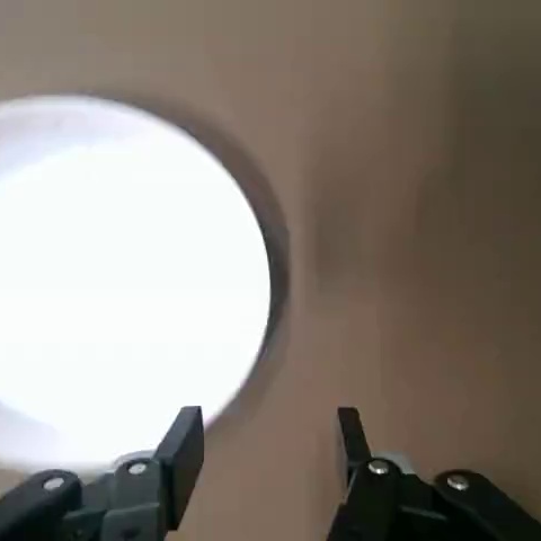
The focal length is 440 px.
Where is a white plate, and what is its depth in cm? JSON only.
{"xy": [104, 282], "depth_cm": 23.3}
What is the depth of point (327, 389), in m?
0.276
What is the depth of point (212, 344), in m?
0.251
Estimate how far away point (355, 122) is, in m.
0.258
